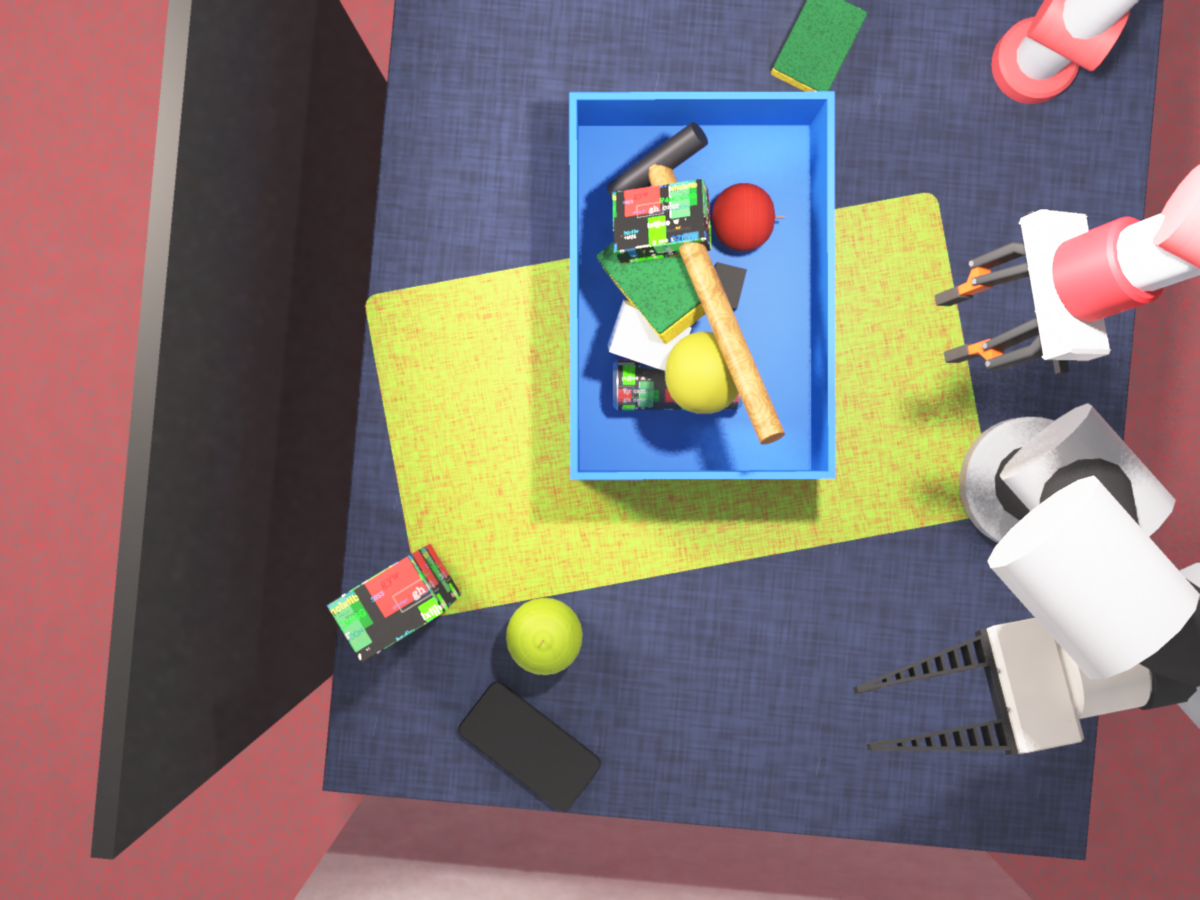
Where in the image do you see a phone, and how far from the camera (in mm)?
(529,746), 1542 mm

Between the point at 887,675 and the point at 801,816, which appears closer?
the point at 887,675

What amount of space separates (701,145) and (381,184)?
14.03 inches

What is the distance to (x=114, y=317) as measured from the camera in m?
2.41

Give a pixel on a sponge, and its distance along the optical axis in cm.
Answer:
(819, 44), 152.2 cm

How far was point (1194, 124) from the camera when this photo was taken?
2.41 metres

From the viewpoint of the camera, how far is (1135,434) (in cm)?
240.9

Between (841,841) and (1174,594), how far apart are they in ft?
3.15

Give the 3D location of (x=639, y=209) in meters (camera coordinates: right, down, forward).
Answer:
(0.039, -0.236, 1.429)

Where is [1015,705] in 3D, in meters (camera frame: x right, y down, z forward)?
(0.357, 0.220, 1.252)

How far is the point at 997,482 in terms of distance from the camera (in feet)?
4.93

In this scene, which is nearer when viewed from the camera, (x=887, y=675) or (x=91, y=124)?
(x=887, y=675)

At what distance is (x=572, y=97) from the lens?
143.0 centimetres

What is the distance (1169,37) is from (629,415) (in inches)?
55.56

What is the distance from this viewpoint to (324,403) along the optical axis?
6.764 ft

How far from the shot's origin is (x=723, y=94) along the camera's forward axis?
4.690ft

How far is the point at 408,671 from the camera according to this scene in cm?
155.0

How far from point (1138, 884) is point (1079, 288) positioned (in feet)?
5.48

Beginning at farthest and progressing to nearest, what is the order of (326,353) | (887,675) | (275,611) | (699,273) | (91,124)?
1. (91,124)
2. (326,353)
3. (275,611)
4. (699,273)
5. (887,675)
